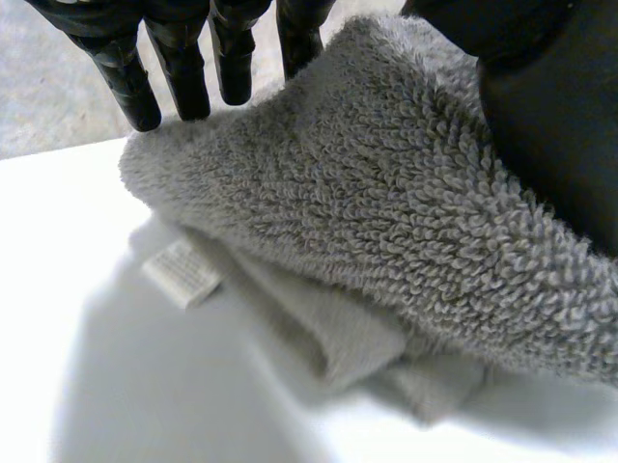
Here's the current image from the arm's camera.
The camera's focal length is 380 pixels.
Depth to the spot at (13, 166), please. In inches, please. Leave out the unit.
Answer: 17.2
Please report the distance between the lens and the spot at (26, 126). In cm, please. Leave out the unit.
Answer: 48.1
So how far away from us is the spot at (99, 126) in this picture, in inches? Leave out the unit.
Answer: 20.7
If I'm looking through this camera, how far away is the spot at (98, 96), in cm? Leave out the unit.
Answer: 51.5
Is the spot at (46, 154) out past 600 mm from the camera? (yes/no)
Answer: No
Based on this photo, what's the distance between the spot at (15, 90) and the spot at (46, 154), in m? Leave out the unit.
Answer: 0.085
